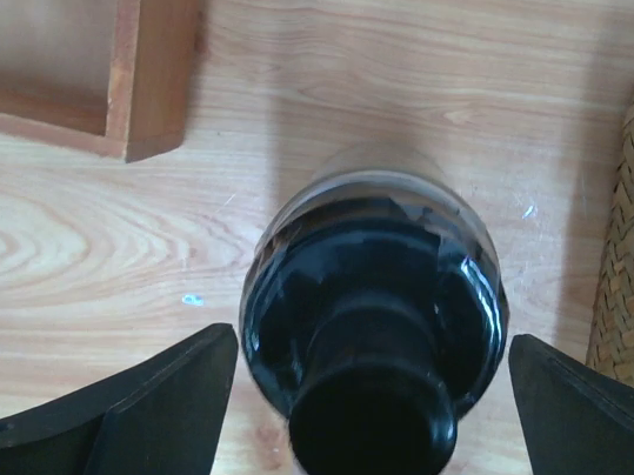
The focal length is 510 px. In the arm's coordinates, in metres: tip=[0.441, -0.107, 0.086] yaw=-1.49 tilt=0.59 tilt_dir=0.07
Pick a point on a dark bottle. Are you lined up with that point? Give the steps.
Dark bottle: pixel (373, 307)
Where the gripper would land: (370, 340)
Error right in the picture ≈ 0.000 m
Error up in the picture ≈ 0.027 m
Picture right, in the arm's axes = (cos(yaw), sin(yaw)) = (cos(-1.49), sin(-1.49)) = (0.081, -0.997)
Picture up, in the arm's axes = (-sin(yaw), cos(yaw)) = (0.997, 0.081)
Move = error right · picture right + error up · picture up = 0.000 · (0.081, -0.997) + 0.027 · (0.997, 0.081) = (0.027, 0.002) m
Target = tip + move = (0.441, -0.107) + (0.027, 0.002) = (0.468, -0.105) m
Distance to move = √(0.027² + 0.002²) = 0.027 m
Lined up (within 0.02 m)? 0.027 ≥ 0.02, so no
